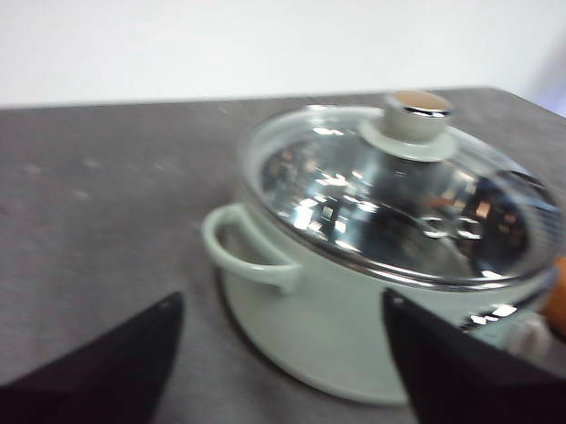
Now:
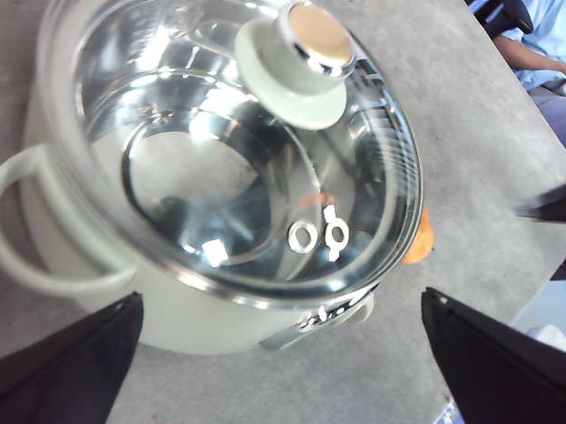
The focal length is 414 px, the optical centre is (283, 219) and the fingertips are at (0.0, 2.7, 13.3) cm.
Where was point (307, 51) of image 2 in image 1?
[411, 108]
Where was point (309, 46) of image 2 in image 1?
[413, 106]
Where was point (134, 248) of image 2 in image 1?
[301, 240]
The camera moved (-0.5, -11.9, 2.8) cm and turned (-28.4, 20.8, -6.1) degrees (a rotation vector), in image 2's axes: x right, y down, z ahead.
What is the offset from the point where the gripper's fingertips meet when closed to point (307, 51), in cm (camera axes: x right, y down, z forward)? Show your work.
In image 1: (411, 108)
Lens distortion: small
Without the rotation = (411, 108) rotated by (28.4, -20.8, 6.1) degrees = (295, -145)
Disparity in y = -145 - 51 = -196 px
Pixels from centre = -145 - 219 = -364 px
Depth = (focal length * move down - pixels from centre * move ahead) / disparity = (414 * (-11.9) - (-364) * 2.8) / (-196) = (-4926.6 - (-1019.2)) / (-196) = -3907.4 / (-196) = 19.9 cm
Right of the camera = (x - centre x) * depth / focal length = (307 - 283) * 19.9 / 414 = 1.2 cm
Down from the camera = (y - centre y) * depth / focal length = (51 - 219) * 19.9 / 414 = -8.1 cm
From the fingertips = (right, down, depth) - fingertips = (1.2, -8.1, 19.9) - (0.0, 2.7, 13.3) = (1.2, -10.8, 6.6) cm
Would the fingertips close on that exact spot? no
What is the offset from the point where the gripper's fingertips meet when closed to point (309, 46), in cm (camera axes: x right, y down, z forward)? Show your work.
In image 1: (413, 106)
Lens distortion: small
Without the rotation = (413, 106) rotated by (28.4, -20.8, 6.1) degrees = (298, -148)
Disparity in y = -148 - 46 = -194 px
Pixels from centre = -148 - 219 = -367 px
Depth = (focal length * move down - pixels from centre * move ahead) / disparity = (414 * (-11.9) - (-367) * 2.8) / (-194) = (-4926.6 - (-1027.6)) / (-194) = -3899 / (-194) = 20.1 cm
Right of the camera = (x - centre x) * depth / focal length = (309 - 283) * 20.1 / 414 = 1.3 cm
Down from the camera = (y - centre y) * depth / focal length = (46 - 219) * 20.1 / 414 = -8.4 cm
From the fingertips = (right, down, depth) - fingertips = (1.3, -8.4, 20.1) - (0.0, 2.7, 13.3) = (1.3, -11.1, 6.8) cm
Would the fingertips close on that exact spot? no
